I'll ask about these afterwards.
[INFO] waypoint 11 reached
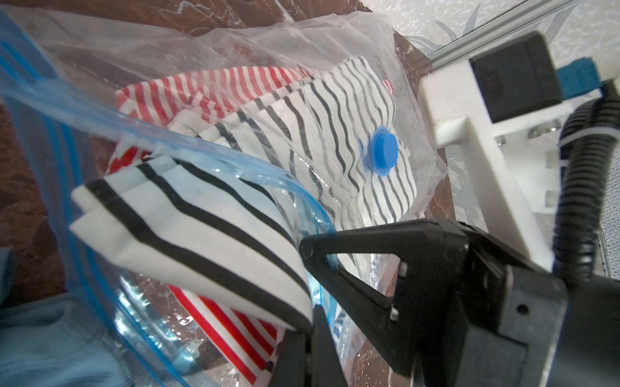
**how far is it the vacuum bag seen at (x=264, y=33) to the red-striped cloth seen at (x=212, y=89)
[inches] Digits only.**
3.7

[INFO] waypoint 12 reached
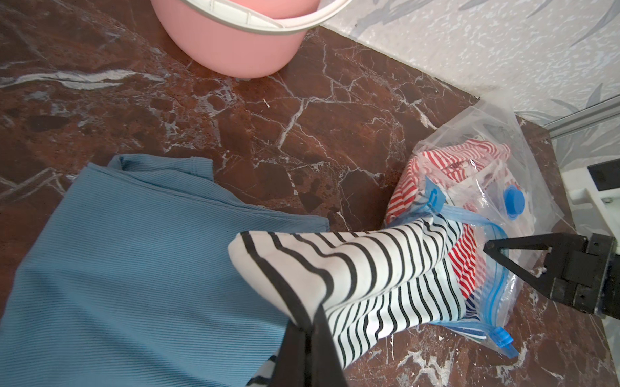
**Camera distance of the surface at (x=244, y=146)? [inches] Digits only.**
10.3

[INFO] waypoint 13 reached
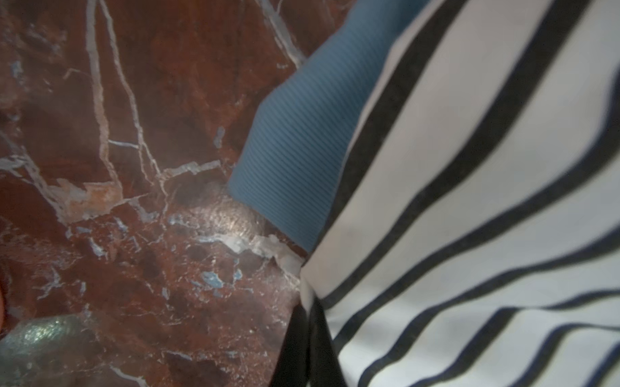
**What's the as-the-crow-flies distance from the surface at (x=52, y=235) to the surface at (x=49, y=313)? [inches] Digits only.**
1.8

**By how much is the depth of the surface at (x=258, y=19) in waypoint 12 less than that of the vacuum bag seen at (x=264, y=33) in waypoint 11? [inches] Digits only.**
1.7

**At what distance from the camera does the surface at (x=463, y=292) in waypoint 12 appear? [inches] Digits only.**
11.2

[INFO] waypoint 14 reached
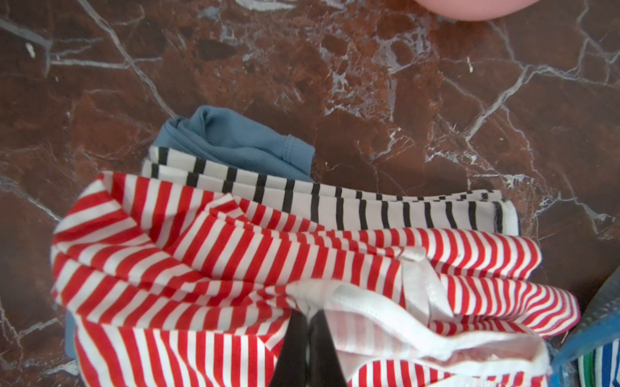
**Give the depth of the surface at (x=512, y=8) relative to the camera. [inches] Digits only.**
6.4

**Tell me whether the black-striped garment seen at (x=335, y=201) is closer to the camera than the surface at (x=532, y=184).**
yes

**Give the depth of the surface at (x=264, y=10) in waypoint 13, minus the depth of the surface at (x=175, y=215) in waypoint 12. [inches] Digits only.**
-4.6

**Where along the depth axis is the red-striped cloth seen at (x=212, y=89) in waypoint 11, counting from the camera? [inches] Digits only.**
6.6

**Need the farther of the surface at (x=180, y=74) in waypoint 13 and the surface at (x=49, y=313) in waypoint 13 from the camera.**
surface at (x=49, y=313) in waypoint 13

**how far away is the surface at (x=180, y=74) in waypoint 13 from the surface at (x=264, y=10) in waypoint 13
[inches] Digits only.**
1.6

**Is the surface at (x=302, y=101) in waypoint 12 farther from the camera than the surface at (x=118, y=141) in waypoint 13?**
yes

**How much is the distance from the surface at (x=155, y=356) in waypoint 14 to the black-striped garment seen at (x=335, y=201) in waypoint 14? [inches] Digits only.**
5.2

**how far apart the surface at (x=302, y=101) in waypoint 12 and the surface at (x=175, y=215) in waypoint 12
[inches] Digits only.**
8.1

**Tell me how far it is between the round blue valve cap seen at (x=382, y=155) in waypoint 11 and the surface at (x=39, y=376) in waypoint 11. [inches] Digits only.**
11.3

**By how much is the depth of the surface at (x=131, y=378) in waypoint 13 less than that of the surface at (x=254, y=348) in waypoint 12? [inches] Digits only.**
2.8

